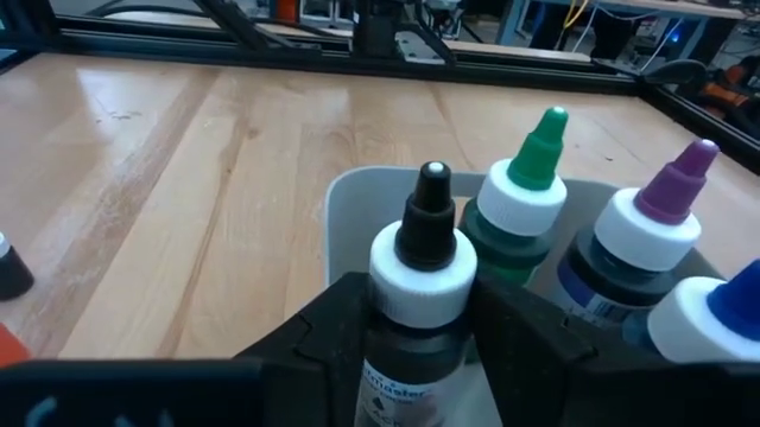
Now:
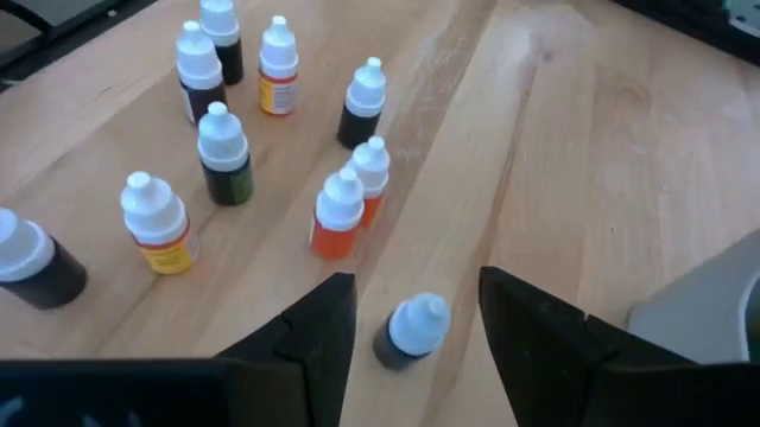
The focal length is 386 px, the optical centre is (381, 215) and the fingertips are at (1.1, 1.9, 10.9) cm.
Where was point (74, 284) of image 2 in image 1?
out of view
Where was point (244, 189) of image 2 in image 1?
out of view
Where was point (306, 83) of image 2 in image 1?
out of view
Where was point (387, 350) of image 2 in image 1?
out of view
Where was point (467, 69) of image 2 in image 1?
[163, 172]
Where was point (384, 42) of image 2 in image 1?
[65, 178]
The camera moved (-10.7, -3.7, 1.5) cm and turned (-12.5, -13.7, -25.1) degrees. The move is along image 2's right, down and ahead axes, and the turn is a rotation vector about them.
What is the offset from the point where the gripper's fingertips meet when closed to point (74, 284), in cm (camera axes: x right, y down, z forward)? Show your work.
Same point in image 1: out of view, so can't triangulate
Depth: about 12.8 cm
Right of the camera = (x - centre x) * depth / focal length = (74 - 381) * 12.8 / 386 = -10.2 cm
Down from the camera = (y - centre y) * depth / focal length = (284 - 215) * 12.8 / 386 = 2.3 cm
Offset = (right, down, depth) - fingertips = (-10.2, 2.3, 12.8) - (1.1, 1.9, 10.9) = (-11.3, 0.4, 1.9) cm
Between the fingers? no
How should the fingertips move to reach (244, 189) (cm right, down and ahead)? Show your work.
Same point in image 1: out of view, so can't triangulate
Depth: about 16.1 cm
Right of the camera = (x - centre x) * depth / focal length = (244 - 381) * 16.1 / 386 = -5.7 cm
Down from the camera = (y - centre y) * depth / focal length = (189 - 215) * 16.1 / 386 = -1.1 cm
Offset = (right, down, depth) - fingertips = (-5.7, -1.1, 16.1) - (1.1, 1.9, 10.9) = (-6.8, -3.0, 5.2) cm
Between the fingers? no
